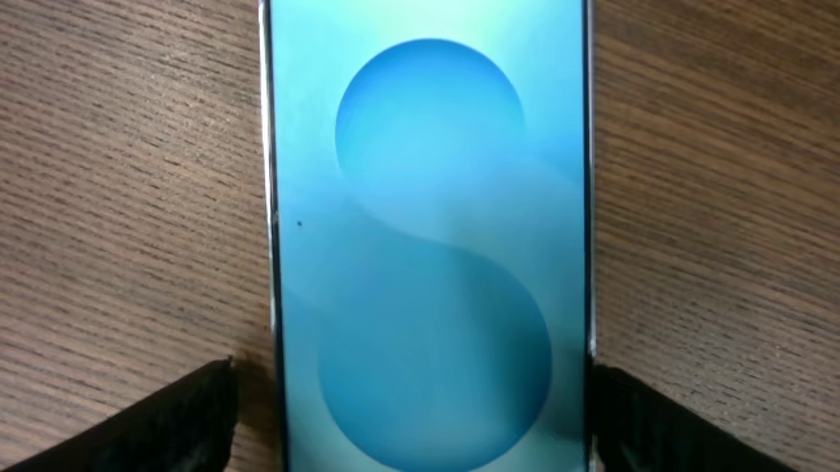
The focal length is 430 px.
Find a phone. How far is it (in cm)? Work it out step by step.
Location: (427, 125)
Opposite edges: (269, 237), (590, 233)
Apparent size = sqrt((590 - 269)^2 + (237 - 233)^2) = 321 px
Actual size: about 6.9 cm
Depth = focal length * actual size / apparent size = 430 * 6.9 / 321 = 9.2 cm
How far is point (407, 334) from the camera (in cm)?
8.9
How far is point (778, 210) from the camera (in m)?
0.10
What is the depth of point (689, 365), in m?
0.10
